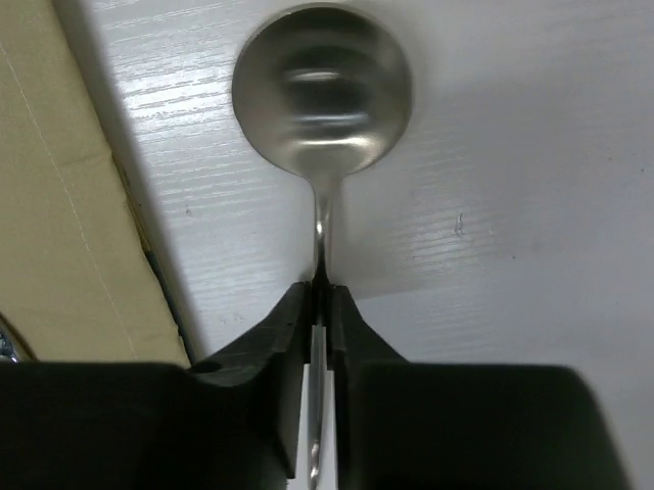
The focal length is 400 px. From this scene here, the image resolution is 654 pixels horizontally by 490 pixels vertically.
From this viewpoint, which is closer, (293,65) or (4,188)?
(293,65)

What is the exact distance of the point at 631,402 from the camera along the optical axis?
0.171m

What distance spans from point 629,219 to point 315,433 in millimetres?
149

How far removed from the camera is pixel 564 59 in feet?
0.365

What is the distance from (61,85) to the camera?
114 millimetres

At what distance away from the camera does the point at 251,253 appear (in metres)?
0.141

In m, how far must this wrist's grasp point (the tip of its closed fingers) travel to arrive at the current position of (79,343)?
0.099

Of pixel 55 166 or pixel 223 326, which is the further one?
pixel 223 326

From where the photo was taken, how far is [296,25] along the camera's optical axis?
0.339 ft

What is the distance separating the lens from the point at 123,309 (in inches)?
5.90

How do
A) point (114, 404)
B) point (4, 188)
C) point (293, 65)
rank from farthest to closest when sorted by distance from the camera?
point (4, 188)
point (293, 65)
point (114, 404)

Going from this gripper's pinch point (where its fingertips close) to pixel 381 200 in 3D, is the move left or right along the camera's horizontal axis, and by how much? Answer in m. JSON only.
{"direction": "right", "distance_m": 0.021}

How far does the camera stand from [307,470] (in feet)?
0.628

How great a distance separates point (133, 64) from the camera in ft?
0.371

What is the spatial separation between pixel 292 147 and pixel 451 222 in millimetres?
58

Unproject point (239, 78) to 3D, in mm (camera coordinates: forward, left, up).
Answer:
(109, 26, 45)

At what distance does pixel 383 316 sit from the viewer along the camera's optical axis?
15.2cm

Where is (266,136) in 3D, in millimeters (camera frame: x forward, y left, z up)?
(114, 20, 30)

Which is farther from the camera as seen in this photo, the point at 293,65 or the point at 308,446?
the point at 308,446

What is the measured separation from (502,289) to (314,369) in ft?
0.256

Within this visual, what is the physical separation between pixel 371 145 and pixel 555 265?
0.266 ft

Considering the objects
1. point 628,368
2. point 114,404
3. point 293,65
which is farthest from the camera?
point 628,368

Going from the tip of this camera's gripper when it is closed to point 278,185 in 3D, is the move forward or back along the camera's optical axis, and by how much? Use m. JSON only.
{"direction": "back", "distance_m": 0.020}

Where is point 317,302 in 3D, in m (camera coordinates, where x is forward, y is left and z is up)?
(0.144, 0.007, -0.022)

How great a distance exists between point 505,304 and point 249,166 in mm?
104

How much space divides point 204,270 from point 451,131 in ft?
0.314

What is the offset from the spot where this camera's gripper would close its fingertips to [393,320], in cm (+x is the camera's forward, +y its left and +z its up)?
(0.4, -2.8, -1.1)
